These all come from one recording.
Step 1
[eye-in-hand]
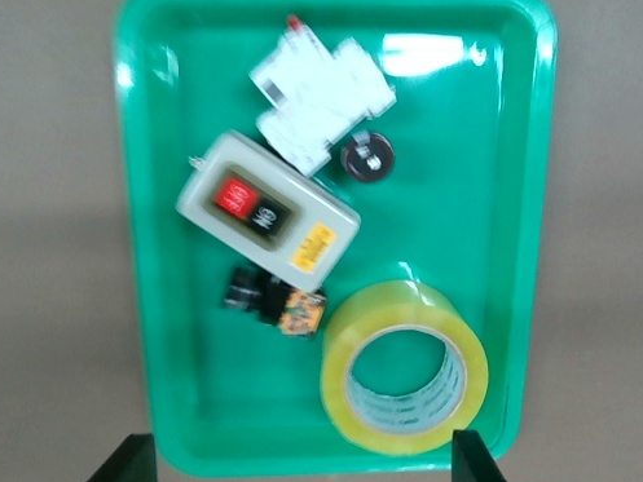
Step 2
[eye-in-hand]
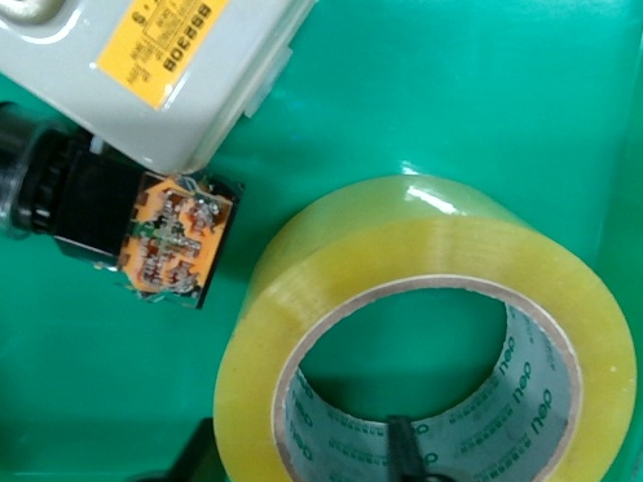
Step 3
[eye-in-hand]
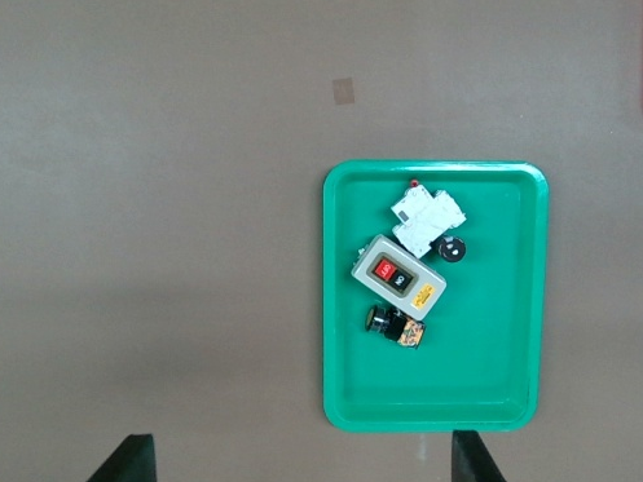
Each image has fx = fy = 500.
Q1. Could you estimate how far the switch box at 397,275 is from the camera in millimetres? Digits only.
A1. 562

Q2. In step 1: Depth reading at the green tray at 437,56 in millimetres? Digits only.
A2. 317

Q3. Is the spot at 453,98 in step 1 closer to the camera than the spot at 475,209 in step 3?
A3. Yes.

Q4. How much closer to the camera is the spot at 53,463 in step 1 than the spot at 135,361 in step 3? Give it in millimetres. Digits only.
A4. 247

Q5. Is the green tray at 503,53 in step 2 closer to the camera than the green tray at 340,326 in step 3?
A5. Yes.

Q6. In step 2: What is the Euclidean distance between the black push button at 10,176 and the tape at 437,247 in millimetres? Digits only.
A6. 102

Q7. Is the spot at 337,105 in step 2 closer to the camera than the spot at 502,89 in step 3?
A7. Yes.

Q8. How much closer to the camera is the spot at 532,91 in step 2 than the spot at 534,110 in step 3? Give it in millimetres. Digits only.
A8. 445

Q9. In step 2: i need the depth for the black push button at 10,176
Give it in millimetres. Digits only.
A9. 121

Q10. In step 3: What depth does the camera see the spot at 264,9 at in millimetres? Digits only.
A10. 586

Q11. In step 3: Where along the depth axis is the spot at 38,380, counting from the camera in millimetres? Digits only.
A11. 637

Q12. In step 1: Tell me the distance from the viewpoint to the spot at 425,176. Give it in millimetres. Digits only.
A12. 336

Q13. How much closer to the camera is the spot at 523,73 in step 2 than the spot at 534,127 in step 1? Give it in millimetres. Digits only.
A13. 167

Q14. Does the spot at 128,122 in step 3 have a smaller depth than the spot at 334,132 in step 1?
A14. No.

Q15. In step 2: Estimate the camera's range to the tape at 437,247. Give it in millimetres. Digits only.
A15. 110

